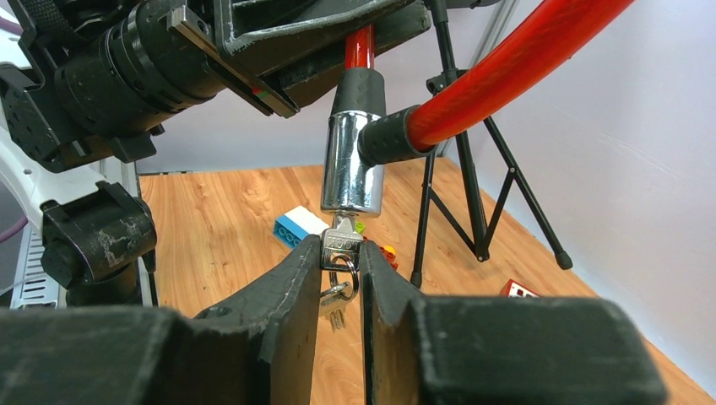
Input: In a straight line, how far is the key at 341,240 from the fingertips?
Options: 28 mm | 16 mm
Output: 16 mm
